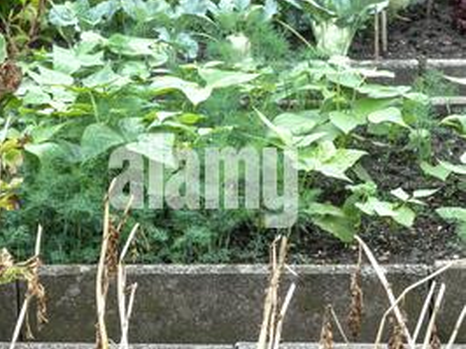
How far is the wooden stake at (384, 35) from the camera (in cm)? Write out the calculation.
Endpoints: (384, 9), (384, 55)
Physical span: about 17.7 cm
Span in pixels = 55 - 9 = 46 px
Focal length: about 1710 px
Depth = focal length * physical span / span in pixels = 1710 * 17.7 / 46 = 658.0 cm
